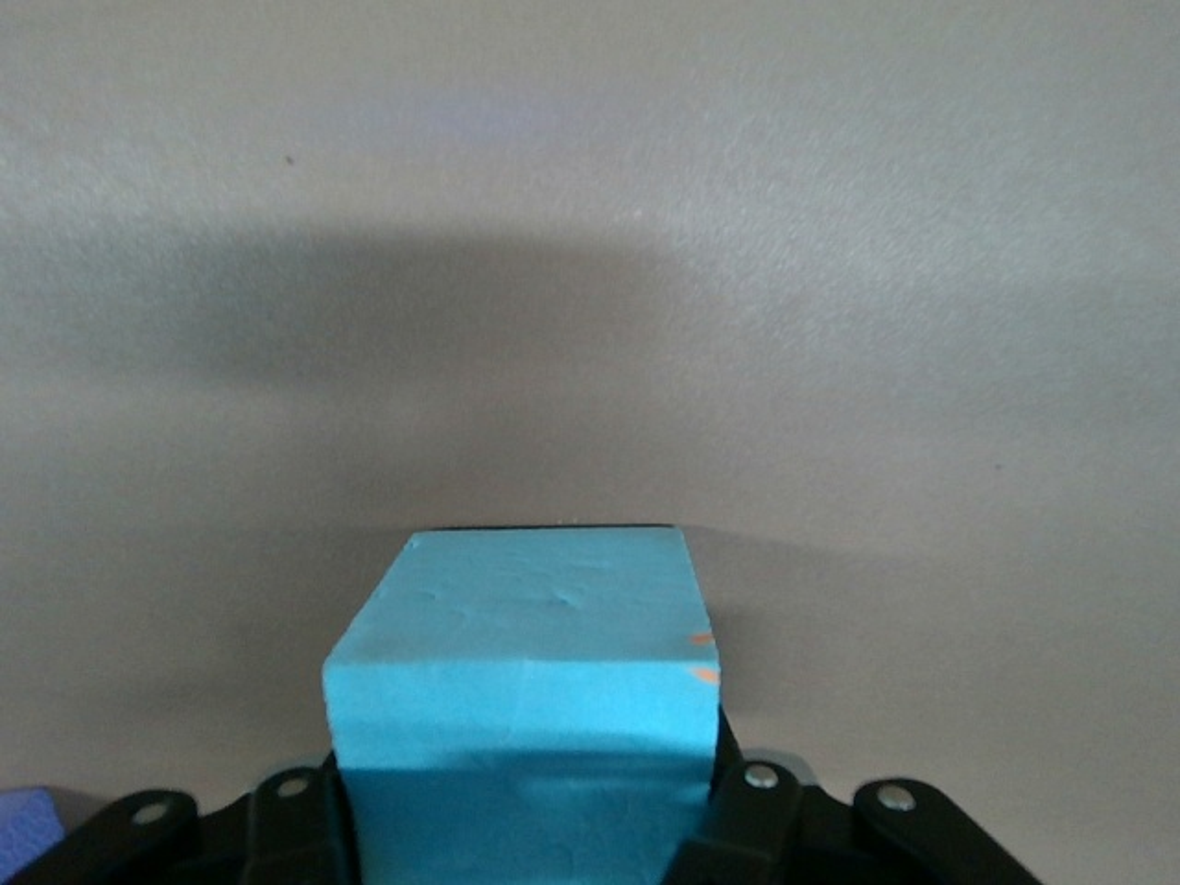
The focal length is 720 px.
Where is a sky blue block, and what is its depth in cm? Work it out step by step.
Position in the image: (522, 690)
Opposite edges: (327, 706), (718, 706)
Apparent size = 718 − 327 = 391 px
Real size ≈ 6.2 cm
Depth = focal length × real size / apparent size = 720 × 6.2 / 391 = 11.4 cm
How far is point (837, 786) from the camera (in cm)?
18.1
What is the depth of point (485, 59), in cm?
14.5
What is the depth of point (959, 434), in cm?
16.0
